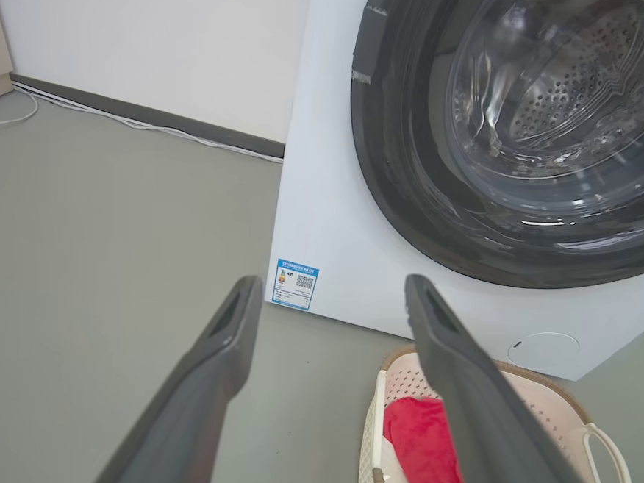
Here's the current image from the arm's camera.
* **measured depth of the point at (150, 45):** 107.0 cm.
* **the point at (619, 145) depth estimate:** 40.4 cm.
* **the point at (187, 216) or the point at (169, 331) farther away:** The point at (187, 216).
